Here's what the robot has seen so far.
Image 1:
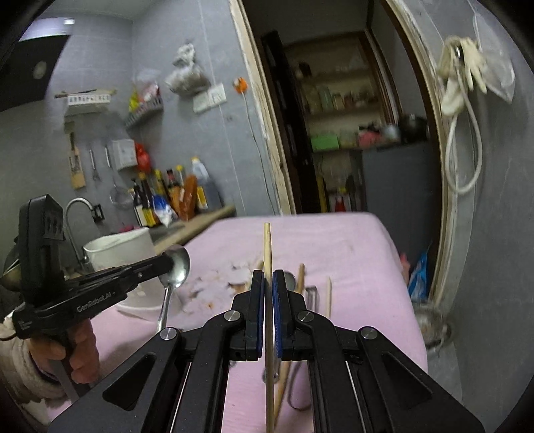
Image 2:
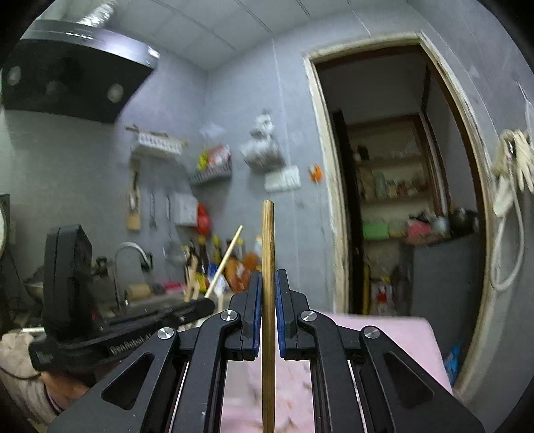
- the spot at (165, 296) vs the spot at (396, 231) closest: the spot at (165, 296)
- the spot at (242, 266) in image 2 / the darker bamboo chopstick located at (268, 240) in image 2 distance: 76.0 cm
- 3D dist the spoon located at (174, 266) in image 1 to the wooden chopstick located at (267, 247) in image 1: 10.9 cm
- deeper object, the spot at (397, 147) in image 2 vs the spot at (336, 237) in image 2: the spot at (397, 147) in image 2
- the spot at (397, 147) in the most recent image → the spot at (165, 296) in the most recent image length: 230.2 cm
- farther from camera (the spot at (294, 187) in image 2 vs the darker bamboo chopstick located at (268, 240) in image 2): the spot at (294, 187) in image 2
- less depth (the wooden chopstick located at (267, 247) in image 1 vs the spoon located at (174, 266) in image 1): the wooden chopstick
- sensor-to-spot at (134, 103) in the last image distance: 79.5 cm
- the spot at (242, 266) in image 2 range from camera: 87.8 cm
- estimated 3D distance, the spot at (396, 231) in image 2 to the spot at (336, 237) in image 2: 129.1 cm
